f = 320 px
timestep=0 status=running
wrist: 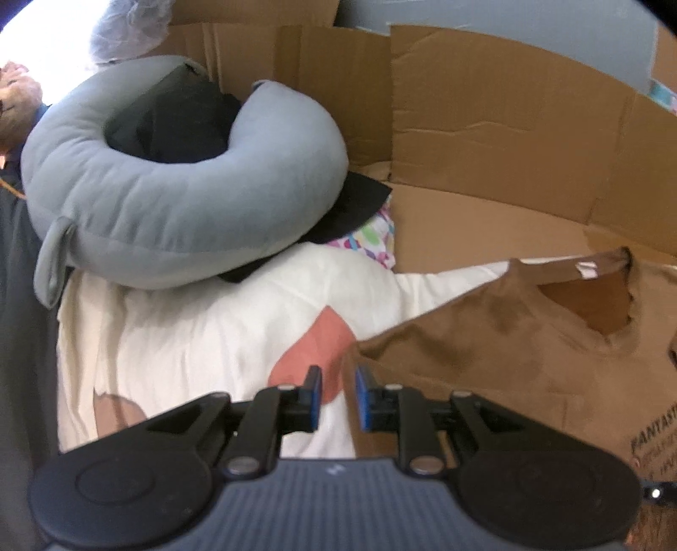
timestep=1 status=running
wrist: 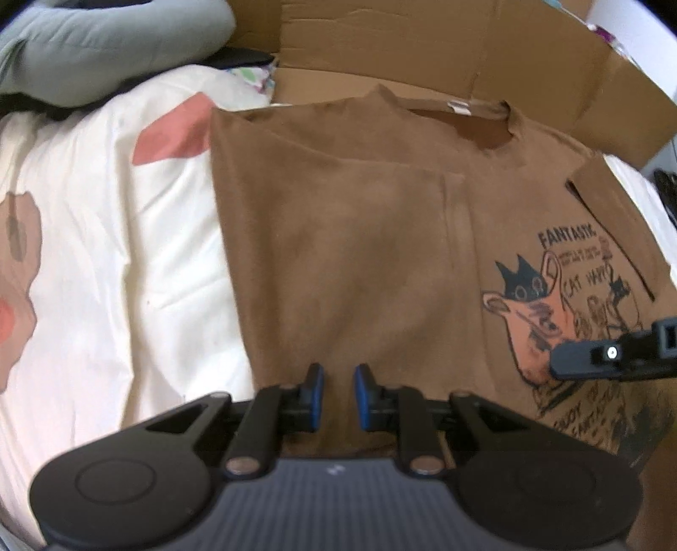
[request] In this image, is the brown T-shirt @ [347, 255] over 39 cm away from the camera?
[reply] no
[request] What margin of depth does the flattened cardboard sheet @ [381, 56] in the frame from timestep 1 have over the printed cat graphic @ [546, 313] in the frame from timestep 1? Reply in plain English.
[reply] Close to 15.5 cm.
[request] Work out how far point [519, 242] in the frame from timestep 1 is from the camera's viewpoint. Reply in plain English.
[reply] Roughly 21.4 cm from the viewpoint.
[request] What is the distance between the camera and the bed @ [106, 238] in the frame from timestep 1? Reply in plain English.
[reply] Looks like 14.4 cm.
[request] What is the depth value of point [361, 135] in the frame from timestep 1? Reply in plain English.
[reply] Roughly 24.1 cm.
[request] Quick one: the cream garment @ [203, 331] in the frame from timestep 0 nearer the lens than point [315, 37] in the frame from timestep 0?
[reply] yes
